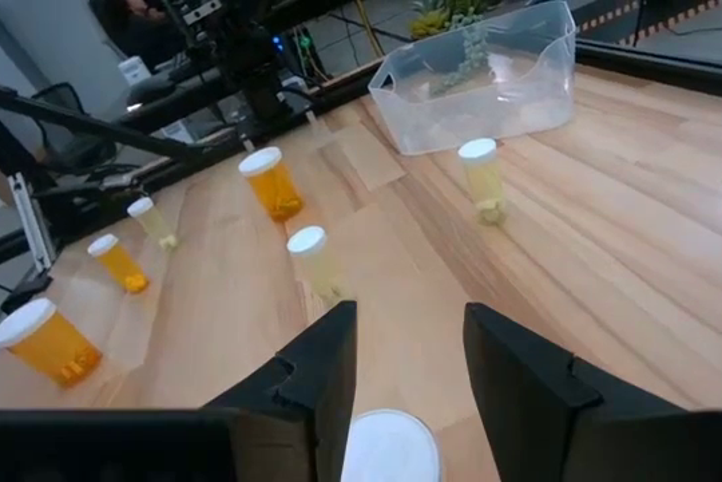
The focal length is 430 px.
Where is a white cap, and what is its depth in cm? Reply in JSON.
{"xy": [32, 315], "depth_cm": 33.4}
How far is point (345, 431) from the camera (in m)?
0.086
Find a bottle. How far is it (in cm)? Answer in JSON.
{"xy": [477, 153], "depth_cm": 29.9}
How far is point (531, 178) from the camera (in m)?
0.361
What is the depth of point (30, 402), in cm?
35.8
